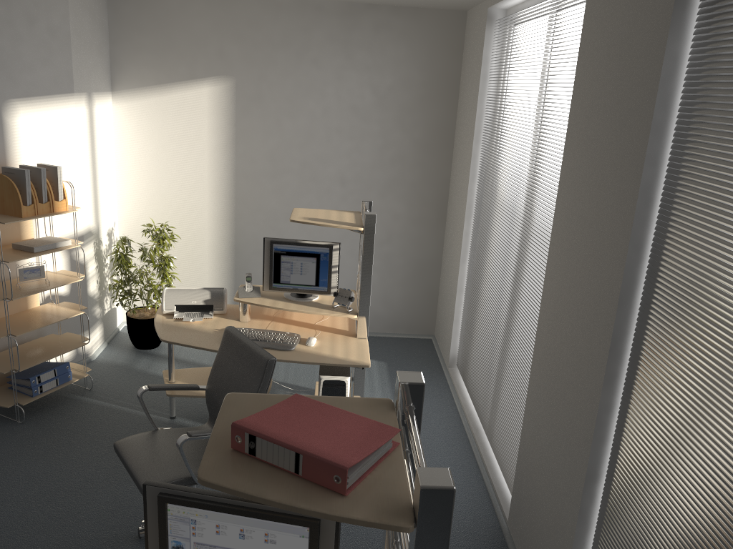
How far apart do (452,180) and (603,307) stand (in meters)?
3.40

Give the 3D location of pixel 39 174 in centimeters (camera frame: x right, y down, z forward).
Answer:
(-214, -66, 416)

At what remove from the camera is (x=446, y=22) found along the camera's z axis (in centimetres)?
540

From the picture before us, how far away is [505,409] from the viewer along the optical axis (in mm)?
3918

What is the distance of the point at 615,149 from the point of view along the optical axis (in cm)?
241

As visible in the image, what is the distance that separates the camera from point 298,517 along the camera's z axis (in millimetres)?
1569

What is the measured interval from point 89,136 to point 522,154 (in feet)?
11.0

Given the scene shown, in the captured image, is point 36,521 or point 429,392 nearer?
point 36,521

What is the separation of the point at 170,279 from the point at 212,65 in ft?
6.22

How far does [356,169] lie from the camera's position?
225 inches

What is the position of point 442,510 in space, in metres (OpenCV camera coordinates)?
(0.15, 0.48, 1.29)

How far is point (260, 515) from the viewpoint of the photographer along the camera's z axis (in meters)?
1.58

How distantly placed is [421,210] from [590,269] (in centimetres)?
335

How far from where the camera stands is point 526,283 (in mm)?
3620

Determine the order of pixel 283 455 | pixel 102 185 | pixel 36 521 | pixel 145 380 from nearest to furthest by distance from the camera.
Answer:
pixel 283 455
pixel 36 521
pixel 145 380
pixel 102 185

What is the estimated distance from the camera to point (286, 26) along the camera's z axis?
17.6 feet

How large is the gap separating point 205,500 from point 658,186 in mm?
1777

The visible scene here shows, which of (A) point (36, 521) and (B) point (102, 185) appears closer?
(A) point (36, 521)

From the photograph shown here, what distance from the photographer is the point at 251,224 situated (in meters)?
5.83

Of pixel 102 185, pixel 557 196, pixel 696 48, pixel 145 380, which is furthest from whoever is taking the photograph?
pixel 102 185

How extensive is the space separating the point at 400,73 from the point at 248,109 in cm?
136

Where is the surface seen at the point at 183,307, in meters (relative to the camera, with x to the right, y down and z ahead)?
(-1.27, 0.23, 4.41)

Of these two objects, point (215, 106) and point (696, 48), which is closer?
point (696, 48)
